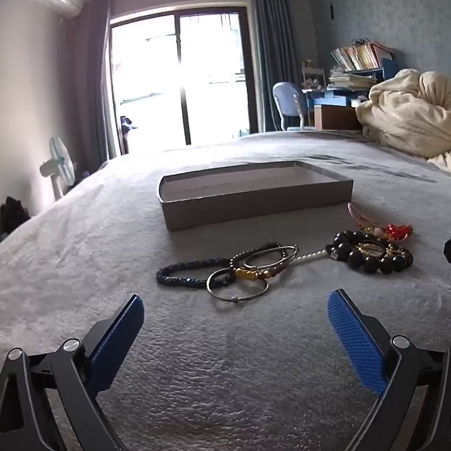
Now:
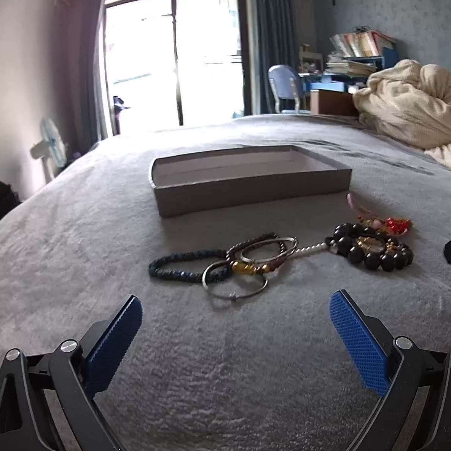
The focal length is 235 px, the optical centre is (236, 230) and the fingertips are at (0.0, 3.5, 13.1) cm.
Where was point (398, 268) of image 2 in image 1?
[397, 270]
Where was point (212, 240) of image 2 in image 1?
[217, 250]
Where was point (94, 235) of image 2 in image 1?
[105, 247]
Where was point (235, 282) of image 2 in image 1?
[238, 287]
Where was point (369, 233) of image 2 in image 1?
[369, 240]
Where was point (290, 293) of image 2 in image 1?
[290, 295]
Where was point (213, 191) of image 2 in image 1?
[219, 205]
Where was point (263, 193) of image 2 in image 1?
[263, 206]
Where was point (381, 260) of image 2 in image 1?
[380, 263]
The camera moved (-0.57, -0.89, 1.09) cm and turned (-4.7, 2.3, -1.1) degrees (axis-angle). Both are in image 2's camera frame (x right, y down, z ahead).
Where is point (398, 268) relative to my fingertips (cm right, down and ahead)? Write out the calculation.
Same point in image 1: (397, 270)
Lens distortion: too large to triangulate
Estimated depth ≈ 16.5 cm
Right of the camera ≈ 13.9 cm
Down from the camera ≈ 3.2 cm
Offset = (right, down, depth) − fingertips = (13.9, 3.2, 16.5) − (0.0, 3.5, 13.1) = (13.9, -0.3, 3.4) cm
Between the fingers? no
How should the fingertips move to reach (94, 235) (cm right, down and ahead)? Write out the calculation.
Same point in image 1: (105, 247)
Lens distortion: too large to triangulate
Estimated depth ≈ 24.0 cm
Right of the camera ≈ -16.7 cm
Down from the camera ≈ 0.6 cm
Offset = (right, down, depth) − fingertips = (-16.7, 0.6, 24.0) − (0.0, 3.5, 13.1) = (-16.7, -2.9, 10.9) cm
Between the fingers? no
